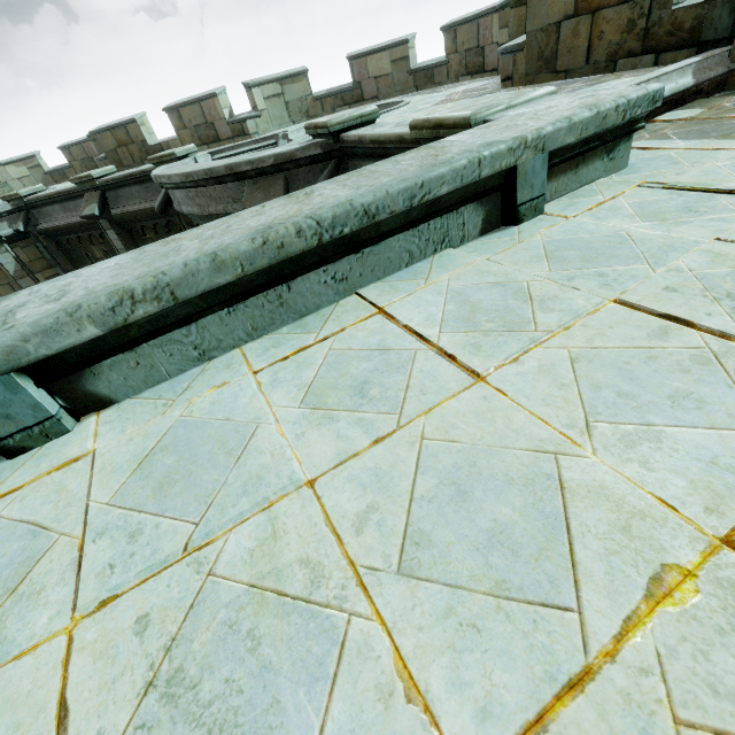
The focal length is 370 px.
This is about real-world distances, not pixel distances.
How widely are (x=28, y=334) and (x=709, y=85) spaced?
7.04m

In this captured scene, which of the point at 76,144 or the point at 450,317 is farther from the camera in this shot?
the point at 76,144

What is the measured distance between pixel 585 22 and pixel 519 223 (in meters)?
5.33

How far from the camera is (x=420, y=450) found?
1.35 m

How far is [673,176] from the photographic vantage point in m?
2.84

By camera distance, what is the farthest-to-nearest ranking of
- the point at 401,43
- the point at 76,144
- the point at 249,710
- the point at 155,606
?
the point at 76,144, the point at 401,43, the point at 155,606, the point at 249,710

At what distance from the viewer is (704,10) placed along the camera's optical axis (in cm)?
441

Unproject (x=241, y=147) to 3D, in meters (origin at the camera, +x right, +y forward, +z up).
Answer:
(-3.60, 10.51, 6.29)

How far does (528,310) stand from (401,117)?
23.0 ft

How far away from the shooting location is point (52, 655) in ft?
3.52

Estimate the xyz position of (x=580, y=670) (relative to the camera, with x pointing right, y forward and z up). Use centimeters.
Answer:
(46, 80, -66)

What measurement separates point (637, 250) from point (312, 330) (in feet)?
6.29

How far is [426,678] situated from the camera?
0.85m

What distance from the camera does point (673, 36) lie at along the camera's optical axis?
4742 millimetres

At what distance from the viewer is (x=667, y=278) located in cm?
180

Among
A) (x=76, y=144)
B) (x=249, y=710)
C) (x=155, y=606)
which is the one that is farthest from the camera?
(x=76, y=144)

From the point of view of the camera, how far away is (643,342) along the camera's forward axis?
152 cm

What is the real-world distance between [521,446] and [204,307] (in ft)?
5.61

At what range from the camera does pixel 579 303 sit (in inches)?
70.9

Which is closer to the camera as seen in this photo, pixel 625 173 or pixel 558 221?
pixel 558 221

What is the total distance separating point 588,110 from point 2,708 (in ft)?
13.4

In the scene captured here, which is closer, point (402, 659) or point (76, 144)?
point (402, 659)

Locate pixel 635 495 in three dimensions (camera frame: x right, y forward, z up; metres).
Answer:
(0.77, 1.06, -0.37)
